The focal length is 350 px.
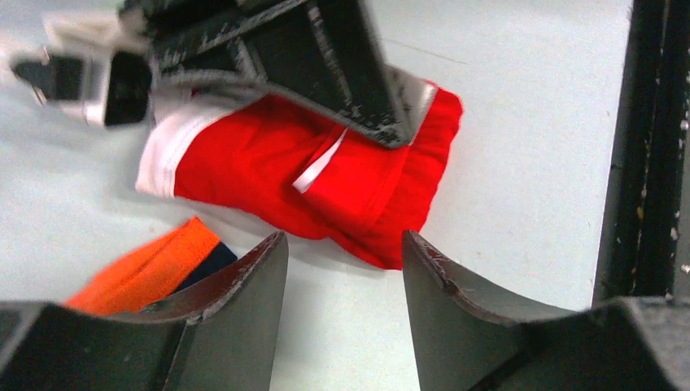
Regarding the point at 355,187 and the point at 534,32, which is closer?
the point at 355,187

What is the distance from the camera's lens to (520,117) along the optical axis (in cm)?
20.8

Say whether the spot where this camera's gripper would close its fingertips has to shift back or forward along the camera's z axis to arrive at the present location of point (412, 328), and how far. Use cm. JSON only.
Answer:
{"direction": "back", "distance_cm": 5.4}

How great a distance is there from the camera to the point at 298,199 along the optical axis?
174 millimetres

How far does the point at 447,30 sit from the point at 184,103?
0.168 meters

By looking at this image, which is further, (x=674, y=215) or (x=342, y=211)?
(x=674, y=215)

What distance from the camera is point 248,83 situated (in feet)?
0.530

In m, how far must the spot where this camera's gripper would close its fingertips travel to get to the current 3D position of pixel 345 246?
0.033

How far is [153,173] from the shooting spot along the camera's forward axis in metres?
0.179

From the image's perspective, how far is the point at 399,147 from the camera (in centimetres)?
17.9

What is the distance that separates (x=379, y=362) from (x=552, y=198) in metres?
0.129

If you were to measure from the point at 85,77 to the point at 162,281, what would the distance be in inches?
4.05

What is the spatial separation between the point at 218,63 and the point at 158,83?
1.94 inches

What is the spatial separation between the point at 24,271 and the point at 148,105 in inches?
4.54

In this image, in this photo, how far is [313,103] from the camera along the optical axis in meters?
0.171

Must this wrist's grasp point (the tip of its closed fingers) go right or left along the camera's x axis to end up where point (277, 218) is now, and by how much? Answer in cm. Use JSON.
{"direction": "left", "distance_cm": 3.4}

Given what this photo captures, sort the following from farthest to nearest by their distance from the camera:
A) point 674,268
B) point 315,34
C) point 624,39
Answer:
point 624,39, point 674,268, point 315,34

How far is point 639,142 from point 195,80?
0.246 metres

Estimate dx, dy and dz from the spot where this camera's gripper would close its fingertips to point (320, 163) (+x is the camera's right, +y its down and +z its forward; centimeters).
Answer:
(-1.1, -3.5, 2.3)

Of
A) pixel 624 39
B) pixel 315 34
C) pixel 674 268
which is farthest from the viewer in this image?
pixel 624 39

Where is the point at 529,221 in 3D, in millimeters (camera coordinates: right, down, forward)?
(99, 14, 191)

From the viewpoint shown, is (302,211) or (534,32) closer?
(302,211)

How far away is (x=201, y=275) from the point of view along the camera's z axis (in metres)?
0.180

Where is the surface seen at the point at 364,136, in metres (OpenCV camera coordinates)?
(0.009, -0.031, 0.182)

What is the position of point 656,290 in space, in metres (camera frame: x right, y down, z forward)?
(0.159, 0.048, 0.178)

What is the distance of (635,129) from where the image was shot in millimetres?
205

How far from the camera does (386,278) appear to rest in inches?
7.26
